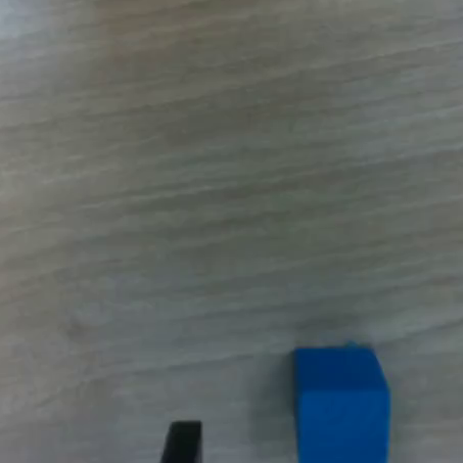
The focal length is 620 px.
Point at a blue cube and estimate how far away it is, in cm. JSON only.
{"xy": [340, 385], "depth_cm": 17.5}
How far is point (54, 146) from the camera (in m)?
0.18
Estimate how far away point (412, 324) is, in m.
0.20
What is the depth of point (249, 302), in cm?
19.5
